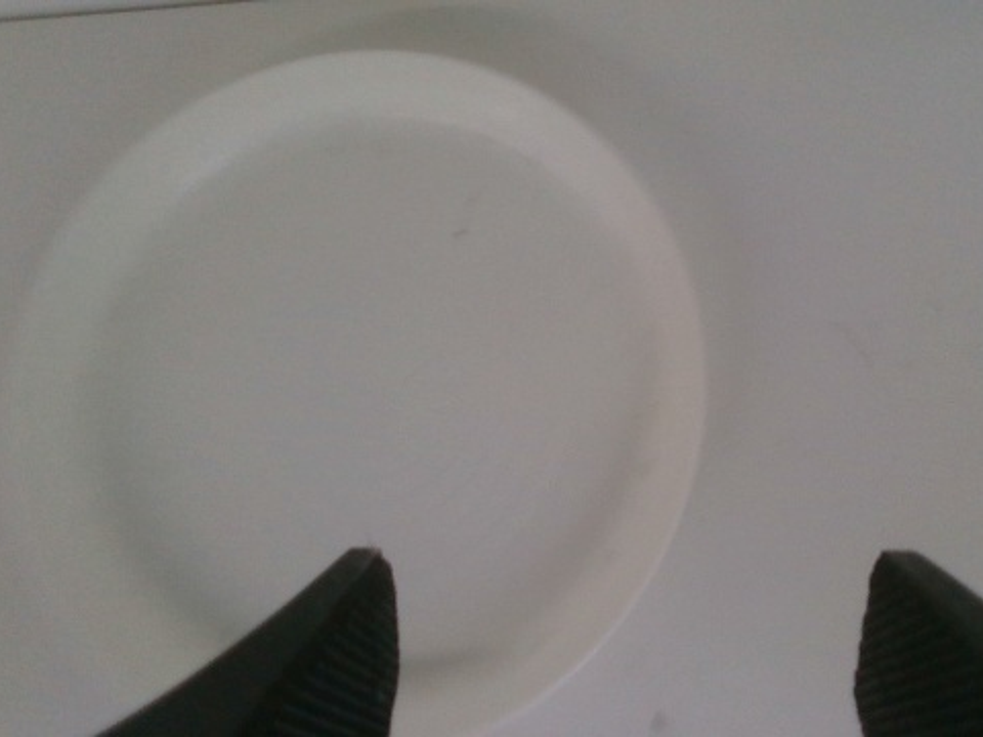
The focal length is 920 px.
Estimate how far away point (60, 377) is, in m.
0.27
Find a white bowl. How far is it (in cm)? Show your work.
Position in the image: (363, 389)
Endpoints: (8, 380), (704, 404)
Span in pixels = sqrt((704 - 8)**2 + (404 - 380)**2) = 696 px
True span ~ 19.8 cm
Distance = focal length * true span / span in pixels = 920 * 19.8 / 696 = 26.2 cm
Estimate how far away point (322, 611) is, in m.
0.10
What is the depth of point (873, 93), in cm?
26.8
